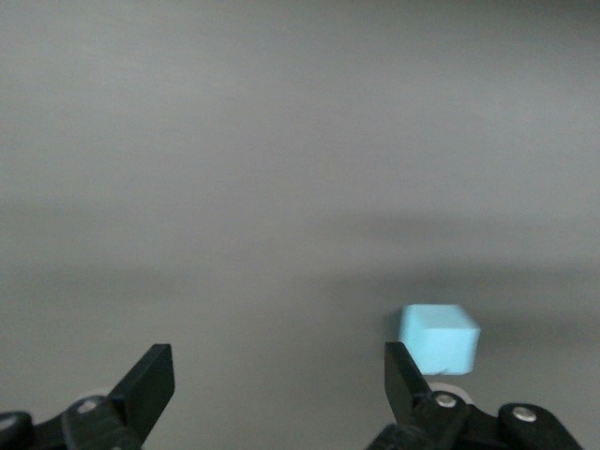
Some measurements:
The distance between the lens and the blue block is 404 mm.
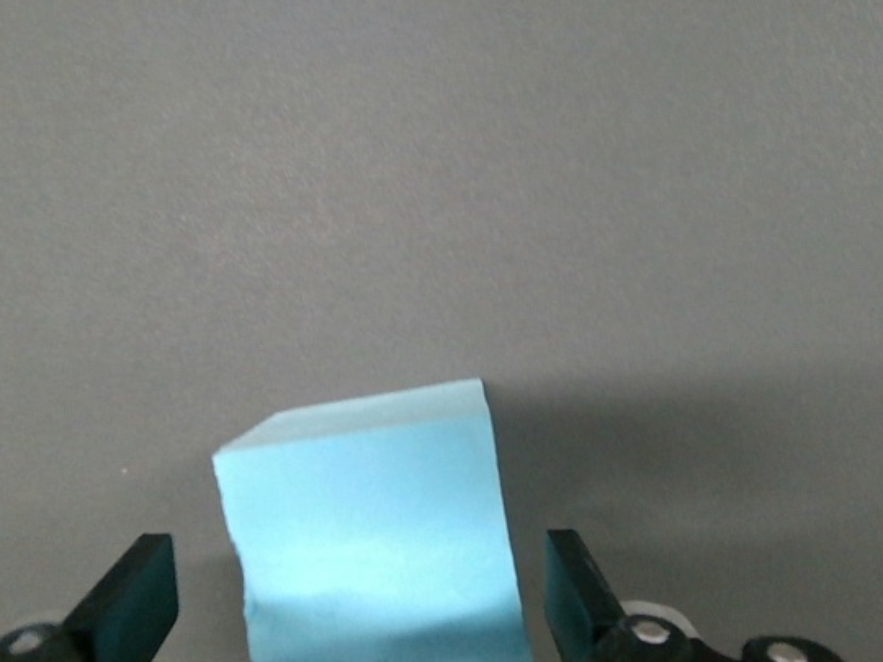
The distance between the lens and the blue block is 128 mm.
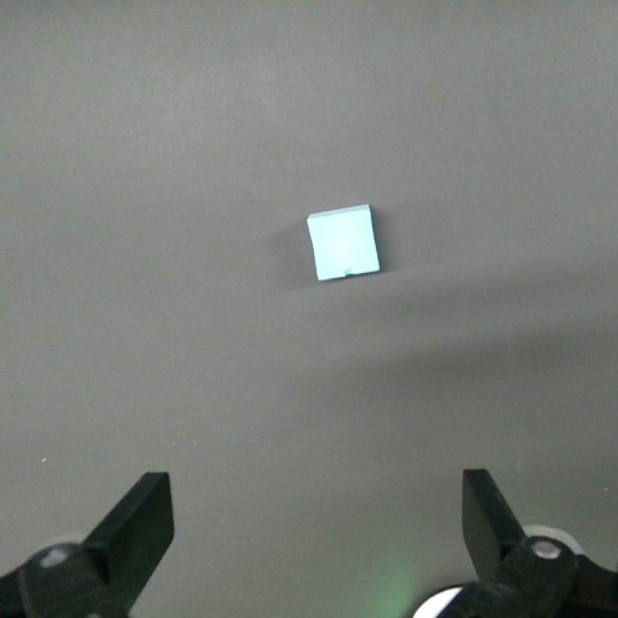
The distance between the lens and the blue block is 468 mm.
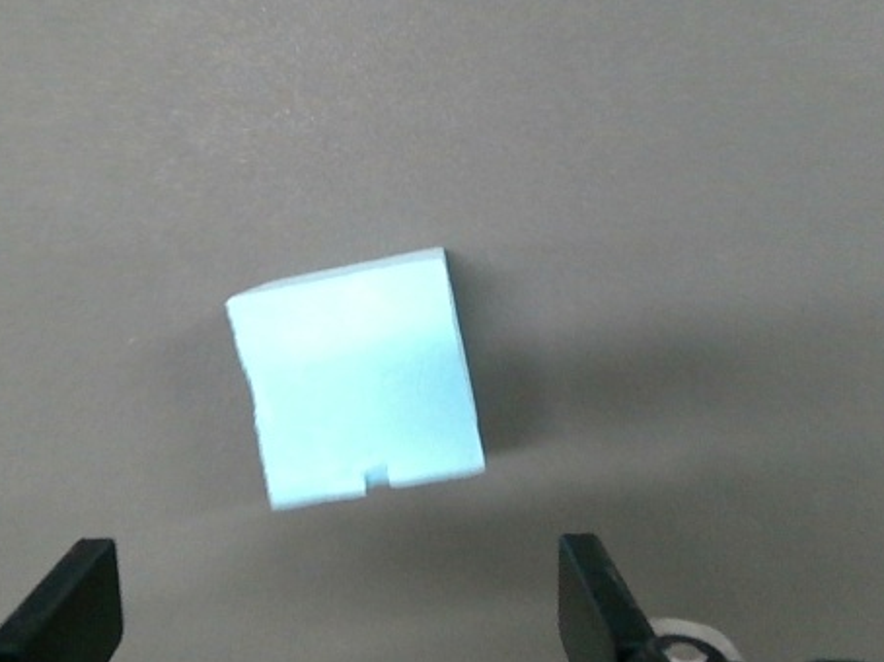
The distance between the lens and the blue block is 198 mm.
